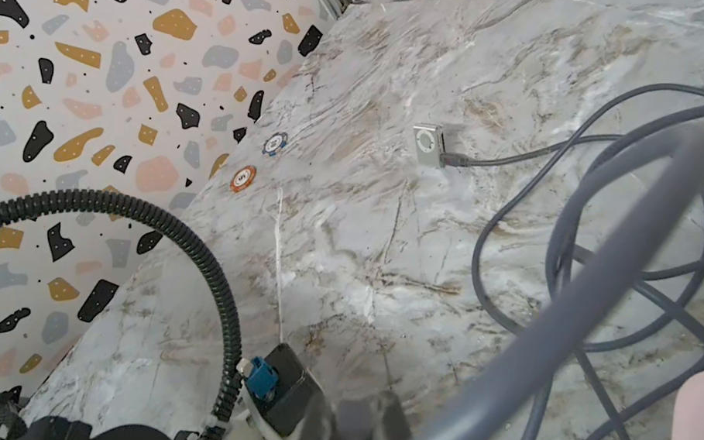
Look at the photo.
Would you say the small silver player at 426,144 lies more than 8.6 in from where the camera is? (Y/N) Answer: Y
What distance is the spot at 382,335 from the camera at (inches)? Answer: Roughly 18 in
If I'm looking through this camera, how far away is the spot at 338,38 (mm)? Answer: Roughly 792 mm
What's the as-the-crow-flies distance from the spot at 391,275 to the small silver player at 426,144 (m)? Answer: Roughly 0.12 m
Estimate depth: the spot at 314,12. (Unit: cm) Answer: Roughly 88 cm
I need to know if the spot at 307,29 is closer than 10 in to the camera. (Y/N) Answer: N
